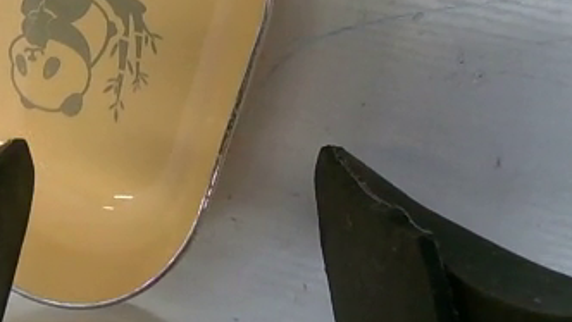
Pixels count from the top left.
is the gripper right of the yellow plate @ (45, 43)

Yes.

Determine if the end effector, advanced 160 mm along its pointing direction, would still be short of the yellow plate @ (45, 43).

No.

